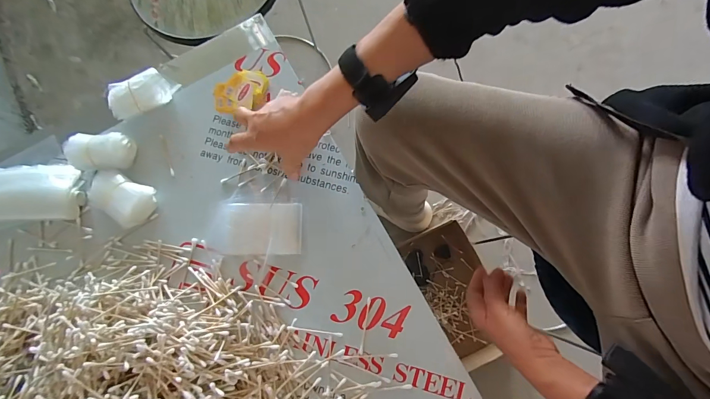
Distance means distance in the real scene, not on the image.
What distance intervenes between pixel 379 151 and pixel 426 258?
498 mm

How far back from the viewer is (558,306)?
1.521 ft

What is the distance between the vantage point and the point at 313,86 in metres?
0.364

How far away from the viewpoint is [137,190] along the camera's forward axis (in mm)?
470

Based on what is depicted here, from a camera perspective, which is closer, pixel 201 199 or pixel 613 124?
pixel 613 124

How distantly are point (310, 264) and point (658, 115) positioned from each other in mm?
422

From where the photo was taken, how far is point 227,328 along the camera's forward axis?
422 mm

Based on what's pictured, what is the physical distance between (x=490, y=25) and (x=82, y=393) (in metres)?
0.552

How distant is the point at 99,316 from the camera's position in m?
0.400

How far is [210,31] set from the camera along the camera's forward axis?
0.577m

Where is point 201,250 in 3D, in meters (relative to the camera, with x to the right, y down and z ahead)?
(-0.216, 0.072, 0.475)

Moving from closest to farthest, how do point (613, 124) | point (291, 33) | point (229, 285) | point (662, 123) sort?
point (662, 123), point (613, 124), point (229, 285), point (291, 33)

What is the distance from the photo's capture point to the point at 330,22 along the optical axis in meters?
1.005

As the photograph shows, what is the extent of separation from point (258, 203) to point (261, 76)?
19.6cm

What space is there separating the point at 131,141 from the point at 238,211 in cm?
19.9

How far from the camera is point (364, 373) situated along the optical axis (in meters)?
0.426

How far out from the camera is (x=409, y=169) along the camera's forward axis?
46.2 centimetres

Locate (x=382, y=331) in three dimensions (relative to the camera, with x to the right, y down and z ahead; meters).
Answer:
(0.035, 0.171, 0.437)

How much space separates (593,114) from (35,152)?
755 mm

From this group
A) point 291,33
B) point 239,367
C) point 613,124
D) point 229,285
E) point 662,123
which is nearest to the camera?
point 662,123

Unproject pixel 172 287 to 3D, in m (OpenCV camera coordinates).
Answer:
(-0.249, 0.121, 0.461)

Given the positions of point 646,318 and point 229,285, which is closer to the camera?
point 646,318

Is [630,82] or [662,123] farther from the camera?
[630,82]
